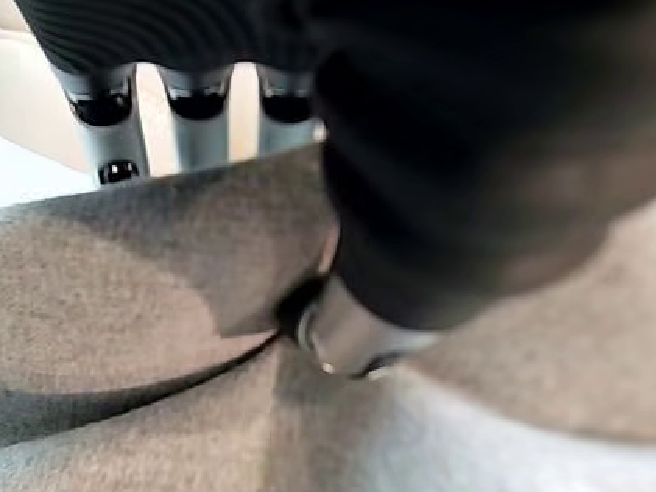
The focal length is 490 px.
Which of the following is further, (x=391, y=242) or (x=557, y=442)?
(x=557, y=442)

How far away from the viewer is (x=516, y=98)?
0.055 m

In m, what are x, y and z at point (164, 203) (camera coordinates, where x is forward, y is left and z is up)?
(0.104, 0.036, 0.009)

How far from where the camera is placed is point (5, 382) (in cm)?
9.4

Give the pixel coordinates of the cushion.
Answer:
(83, 435)

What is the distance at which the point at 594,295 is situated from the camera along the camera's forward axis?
13.5 centimetres

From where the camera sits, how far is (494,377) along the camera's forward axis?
123 millimetres

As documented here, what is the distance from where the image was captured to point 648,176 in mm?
60

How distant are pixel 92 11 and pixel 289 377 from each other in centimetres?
8.6

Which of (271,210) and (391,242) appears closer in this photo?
(391,242)

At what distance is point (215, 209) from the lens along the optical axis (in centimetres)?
10.6

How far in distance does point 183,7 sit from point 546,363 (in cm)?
11.2

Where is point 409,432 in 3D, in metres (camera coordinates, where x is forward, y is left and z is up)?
(0.112, -0.019, -0.043)

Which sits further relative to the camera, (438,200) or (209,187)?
(209,187)

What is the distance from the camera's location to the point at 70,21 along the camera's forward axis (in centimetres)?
8.1

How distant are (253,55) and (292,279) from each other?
47mm

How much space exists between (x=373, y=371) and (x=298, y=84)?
70 millimetres

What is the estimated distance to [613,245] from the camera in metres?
0.139
